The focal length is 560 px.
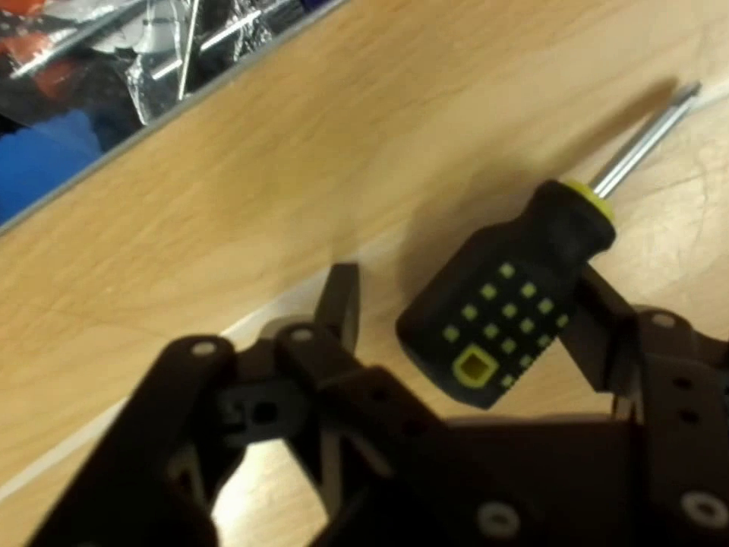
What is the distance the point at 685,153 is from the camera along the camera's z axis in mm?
179

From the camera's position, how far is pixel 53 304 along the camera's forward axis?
18.8 cm

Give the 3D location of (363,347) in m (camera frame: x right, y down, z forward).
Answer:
(0.000, 0.027, 0.200)

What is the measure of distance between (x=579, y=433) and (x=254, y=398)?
6.2cm

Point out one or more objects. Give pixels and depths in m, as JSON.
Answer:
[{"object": "screwdriver", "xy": [503, 303], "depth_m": 0.149}]

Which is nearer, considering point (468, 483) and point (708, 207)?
point (468, 483)

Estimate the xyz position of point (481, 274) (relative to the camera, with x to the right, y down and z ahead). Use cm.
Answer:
(3.1, 0.0, 14.9)

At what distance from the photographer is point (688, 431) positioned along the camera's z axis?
0.08 meters

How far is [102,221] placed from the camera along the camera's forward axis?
179 millimetres

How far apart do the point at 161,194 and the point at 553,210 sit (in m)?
0.12

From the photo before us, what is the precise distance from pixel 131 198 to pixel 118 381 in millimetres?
68

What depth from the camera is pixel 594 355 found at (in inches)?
5.59

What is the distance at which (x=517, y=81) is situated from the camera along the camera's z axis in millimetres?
169

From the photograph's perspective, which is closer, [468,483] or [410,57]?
[468,483]

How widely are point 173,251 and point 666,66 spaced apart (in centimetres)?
16.5

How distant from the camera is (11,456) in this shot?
0.21 m

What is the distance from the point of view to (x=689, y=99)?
0.17m

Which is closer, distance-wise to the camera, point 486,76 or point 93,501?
point 93,501
